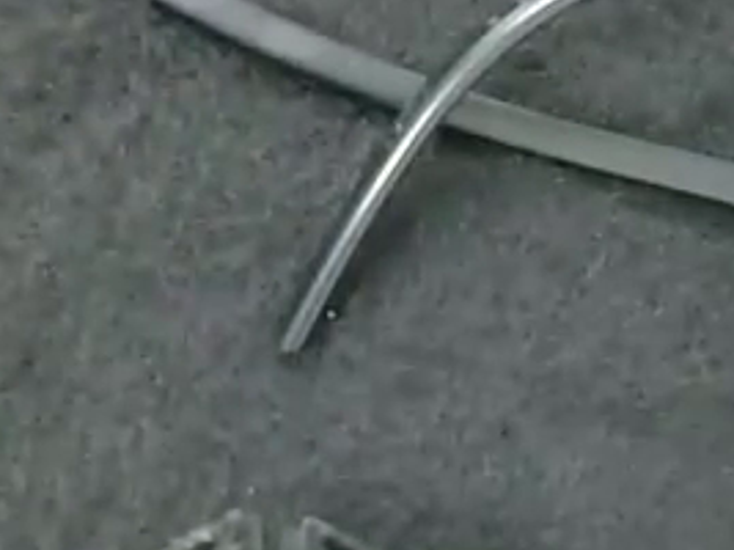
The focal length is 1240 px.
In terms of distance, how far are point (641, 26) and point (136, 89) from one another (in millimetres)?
62

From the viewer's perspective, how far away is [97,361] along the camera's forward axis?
14.1cm

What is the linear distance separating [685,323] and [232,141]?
59mm

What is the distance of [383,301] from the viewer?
0.147m

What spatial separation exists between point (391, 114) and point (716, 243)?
0.043 metres

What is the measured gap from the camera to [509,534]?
5.69 inches

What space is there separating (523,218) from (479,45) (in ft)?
0.068

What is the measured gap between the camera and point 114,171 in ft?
0.474

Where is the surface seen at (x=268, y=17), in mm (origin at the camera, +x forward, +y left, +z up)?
(148, 11, 30)

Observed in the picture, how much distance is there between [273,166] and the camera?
0.484ft

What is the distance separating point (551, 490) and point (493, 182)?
0.038 m

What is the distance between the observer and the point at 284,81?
0.490ft

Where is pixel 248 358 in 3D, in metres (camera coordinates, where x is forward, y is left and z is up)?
(0.143, 0.014, -0.010)

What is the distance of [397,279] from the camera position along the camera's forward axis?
0.148 m

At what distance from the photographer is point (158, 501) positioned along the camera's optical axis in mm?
139

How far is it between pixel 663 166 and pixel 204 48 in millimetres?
57

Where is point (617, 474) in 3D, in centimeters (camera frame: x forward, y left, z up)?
(14.8, -3.0, -2.4)

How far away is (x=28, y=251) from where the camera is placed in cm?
14.1
